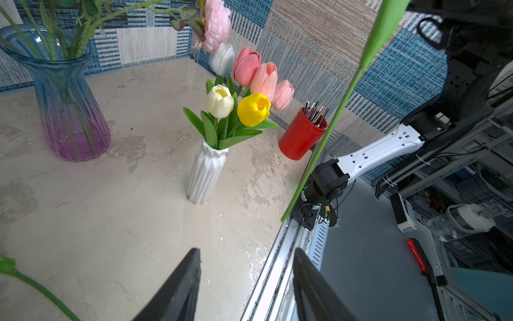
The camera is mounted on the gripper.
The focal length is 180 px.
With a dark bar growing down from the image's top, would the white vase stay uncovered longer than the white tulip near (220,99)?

yes

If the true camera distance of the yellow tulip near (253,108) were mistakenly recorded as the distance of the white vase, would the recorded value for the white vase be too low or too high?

too low

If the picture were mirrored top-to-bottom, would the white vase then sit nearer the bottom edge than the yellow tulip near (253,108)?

no

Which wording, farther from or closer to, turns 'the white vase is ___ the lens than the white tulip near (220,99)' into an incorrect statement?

closer to

